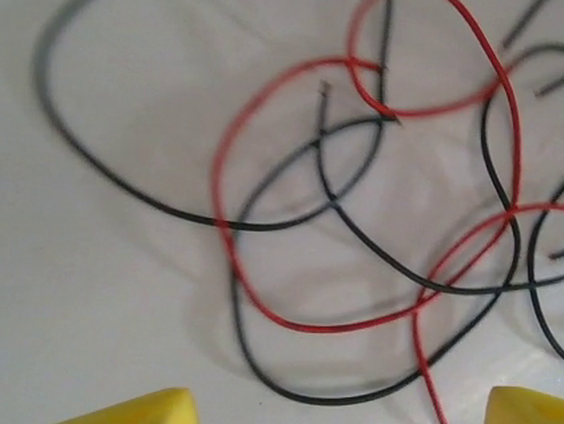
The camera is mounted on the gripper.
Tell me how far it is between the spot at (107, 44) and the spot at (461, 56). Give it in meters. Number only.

0.158

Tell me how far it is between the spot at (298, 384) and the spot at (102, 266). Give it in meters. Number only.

0.096

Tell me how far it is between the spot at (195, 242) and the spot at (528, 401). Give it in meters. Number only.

0.166

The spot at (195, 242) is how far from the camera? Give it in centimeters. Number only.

22.6

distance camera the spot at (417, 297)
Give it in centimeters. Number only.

23.1

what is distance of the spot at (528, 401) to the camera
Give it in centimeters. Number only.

7.9

